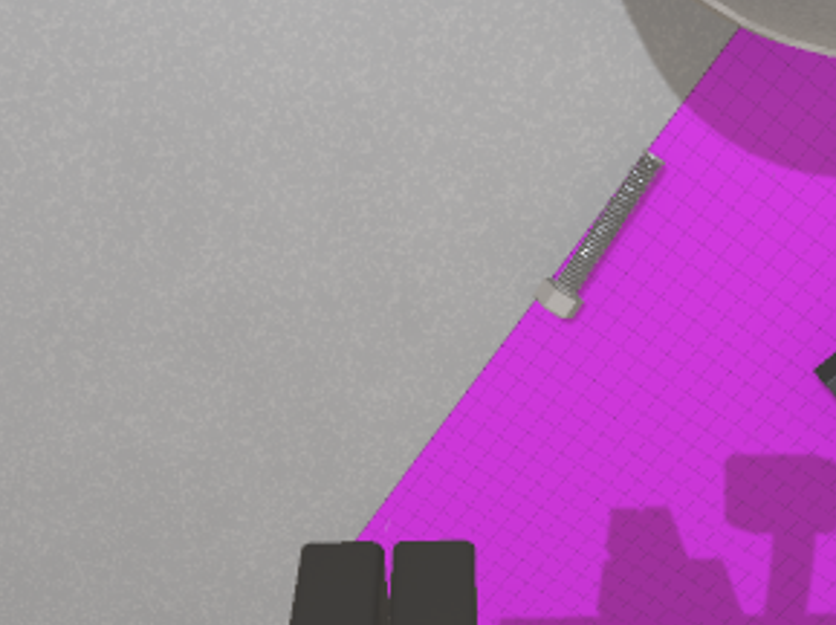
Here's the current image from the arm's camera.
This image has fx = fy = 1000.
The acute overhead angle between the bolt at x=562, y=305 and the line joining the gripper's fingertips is 57 degrees.
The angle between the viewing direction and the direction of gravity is 18 degrees.
